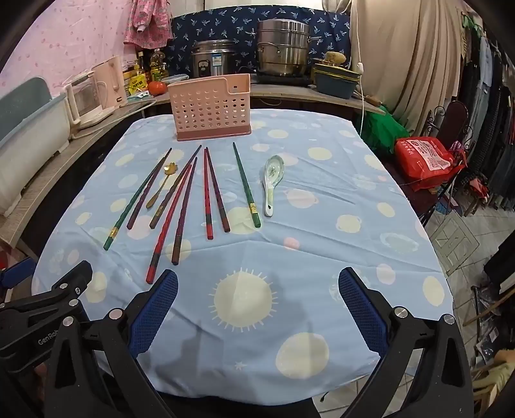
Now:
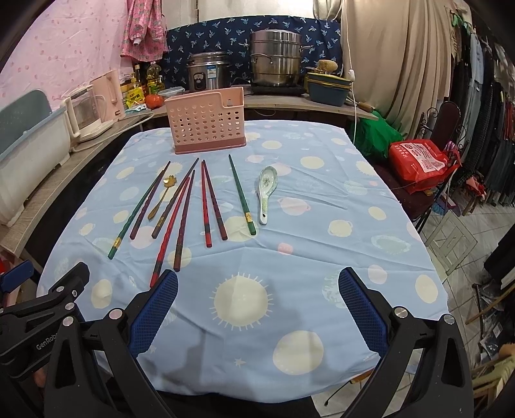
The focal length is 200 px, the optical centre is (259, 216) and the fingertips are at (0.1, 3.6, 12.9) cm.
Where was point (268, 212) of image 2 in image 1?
[274, 204]
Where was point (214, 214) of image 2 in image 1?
[217, 204]
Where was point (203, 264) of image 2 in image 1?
[203, 257]
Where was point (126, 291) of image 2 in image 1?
[122, 285]
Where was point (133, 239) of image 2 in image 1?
[130, 229]
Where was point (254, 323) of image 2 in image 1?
[257, 323]
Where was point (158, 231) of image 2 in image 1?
[157, 221]
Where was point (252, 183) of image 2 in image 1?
[257, 172]
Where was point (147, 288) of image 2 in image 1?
[143, 283]
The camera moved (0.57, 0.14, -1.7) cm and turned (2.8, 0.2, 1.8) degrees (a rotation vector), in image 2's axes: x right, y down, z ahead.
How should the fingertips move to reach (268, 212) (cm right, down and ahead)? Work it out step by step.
Match in image 1: (274, 204)
Lens distortion: small
Without the rotation = (274, 204) rotated by (-2.8, -0.2, -1.8) degrees = (273, 213)
Parallax in x = 273 − 268 = 5 px, too small to triangulate
Depth by eye ≈ 30.5 cm
Right of the camera = (x − centre x) × depth / focal length = (268 − 259) × 30.5 / 200 = 1.4 cm
Down from the camera = (y − centre y) × depth / focal length = (212 − 216) × 30.5 / 200 = -0.6 cm
Offset = (right, down, depth) − fingertips = (1.4, -0.6, 30.5) − (0.1, 3.6, 12.9) = (1.3, -4.2, 17.6) cm
If I closed now, would that point be between the fingertips? no
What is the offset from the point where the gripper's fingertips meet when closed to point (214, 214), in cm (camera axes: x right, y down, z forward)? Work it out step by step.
Match in image 1: (217, 204)
Lens distortion: small
Without the rotation = (217, 204) rotated by (-2.8, -0.2, -1.8) degrees = (216, 215)
Parallax in x = 216 − 214 = 2 px, too small to triangulate
Depth by eye ≈ 30.4 cm
Right of the camera = (x − centre x) × depth / focal length = (214 − 259) × 30.4 / 200 = -6.8 cm
Down from the camera = (y − centre y) × depth / focal length = (214 − 216) × 30.4 / 200 = -0.3 cm
Offset = (right, down, depth) − fingertips = (-6.8, -0.3, 30.4) − (0.1, 3.6, 12.9) = (-6.9, -3.9, 17.5) cm
If I closed now, would that point be between the fingertips? no
